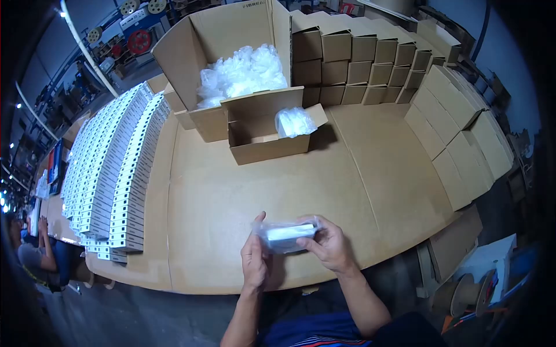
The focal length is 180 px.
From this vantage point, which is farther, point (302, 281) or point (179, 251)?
point (179, 251)

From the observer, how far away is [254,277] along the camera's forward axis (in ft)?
0.958

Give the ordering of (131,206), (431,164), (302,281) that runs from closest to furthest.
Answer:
1. (302,281)
2. (131,206)
3. (431,164)

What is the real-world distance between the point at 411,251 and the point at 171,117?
68.40 inches

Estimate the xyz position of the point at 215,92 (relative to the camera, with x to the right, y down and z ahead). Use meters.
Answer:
(-0.184, -0.257, 0.497)

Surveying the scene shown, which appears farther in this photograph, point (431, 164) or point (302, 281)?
point (431, 164)

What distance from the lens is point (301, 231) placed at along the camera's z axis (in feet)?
0.962

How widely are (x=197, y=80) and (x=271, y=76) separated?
0.245m

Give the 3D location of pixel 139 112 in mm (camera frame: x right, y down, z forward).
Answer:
(-571, -262, 569)

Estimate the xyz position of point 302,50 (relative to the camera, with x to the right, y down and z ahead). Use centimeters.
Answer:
(8.1, -34.5, 40.8)

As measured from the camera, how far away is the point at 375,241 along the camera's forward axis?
39.2 centimetres

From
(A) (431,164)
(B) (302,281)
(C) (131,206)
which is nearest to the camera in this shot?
(B) (302,281)

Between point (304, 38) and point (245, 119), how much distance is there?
29.2 centimetres

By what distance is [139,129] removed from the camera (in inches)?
21.24

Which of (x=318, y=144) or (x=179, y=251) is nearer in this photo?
(x=179, y=251)

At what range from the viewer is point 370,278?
1.103m

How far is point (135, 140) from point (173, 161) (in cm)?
19.0

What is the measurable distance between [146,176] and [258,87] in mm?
500

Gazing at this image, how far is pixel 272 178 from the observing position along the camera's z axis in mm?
511

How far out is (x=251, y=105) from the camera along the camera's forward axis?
462mm

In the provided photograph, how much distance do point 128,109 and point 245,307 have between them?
0.774 metres

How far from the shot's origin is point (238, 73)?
1.724 ft

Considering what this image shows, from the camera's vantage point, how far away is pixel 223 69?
1.829ft
